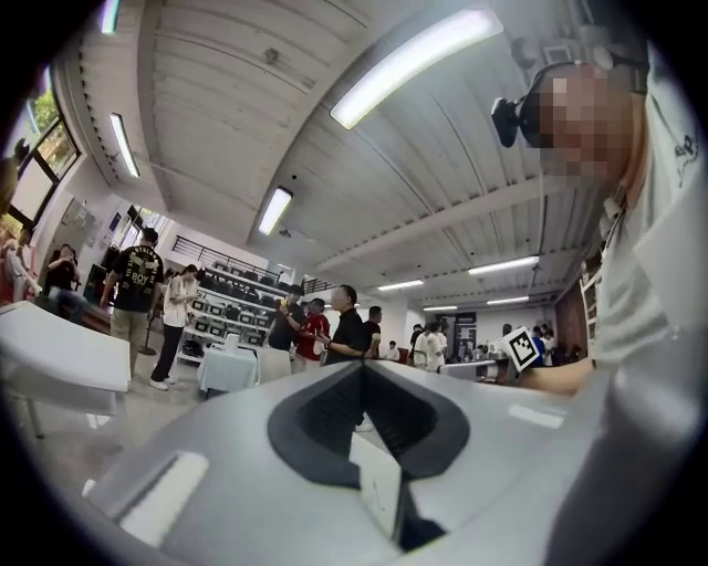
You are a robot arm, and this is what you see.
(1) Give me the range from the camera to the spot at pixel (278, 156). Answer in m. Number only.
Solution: 1.339
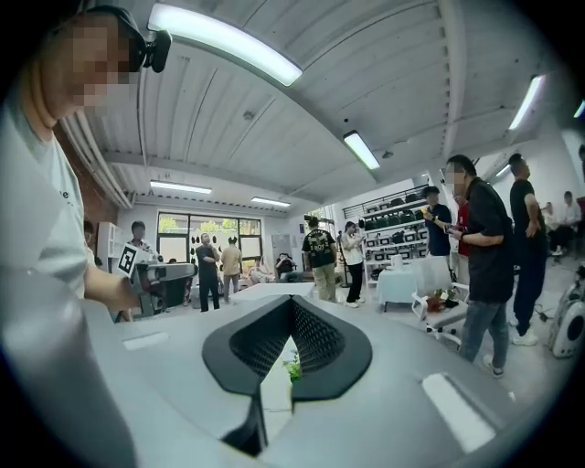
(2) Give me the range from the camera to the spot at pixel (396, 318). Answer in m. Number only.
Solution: 1.500
